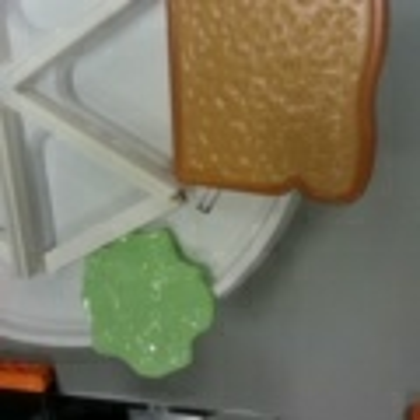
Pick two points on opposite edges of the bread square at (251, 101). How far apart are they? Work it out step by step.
Real span ≈ 7.8 cm
Endpoints: (173, 101), (372, 101)
Span in the image = 372 - 173 = 199 px
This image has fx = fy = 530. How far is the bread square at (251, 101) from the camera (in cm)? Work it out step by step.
Depth = focal length × real span / span in the image = 530 × 7.8 / 199 = 20.8 cm
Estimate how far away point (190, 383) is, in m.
0.388
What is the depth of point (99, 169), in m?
0.249
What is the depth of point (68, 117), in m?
0.228
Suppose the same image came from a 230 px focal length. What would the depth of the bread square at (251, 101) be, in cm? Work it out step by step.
Depth = focal length × real span / span in the image = 230 × 7.8 / 199 = 9.0 cm
